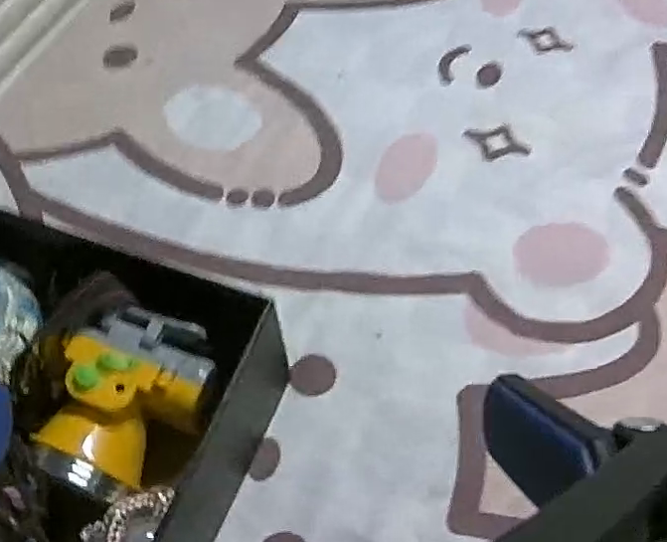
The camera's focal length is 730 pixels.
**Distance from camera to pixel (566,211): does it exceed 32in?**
no

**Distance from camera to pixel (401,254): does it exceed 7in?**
yes

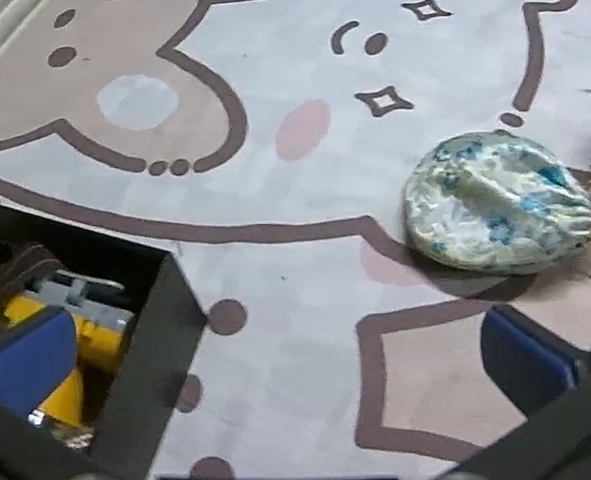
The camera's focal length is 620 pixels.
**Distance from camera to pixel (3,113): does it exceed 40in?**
no

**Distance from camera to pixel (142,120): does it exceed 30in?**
no

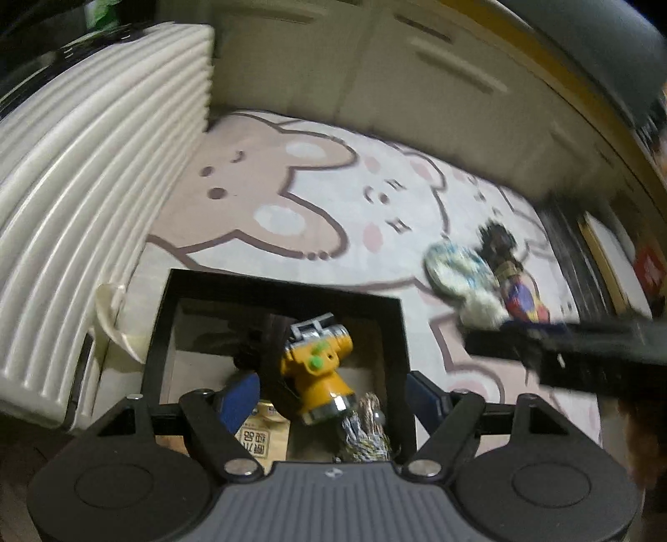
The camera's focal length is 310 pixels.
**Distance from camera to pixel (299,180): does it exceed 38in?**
no

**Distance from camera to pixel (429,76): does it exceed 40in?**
no

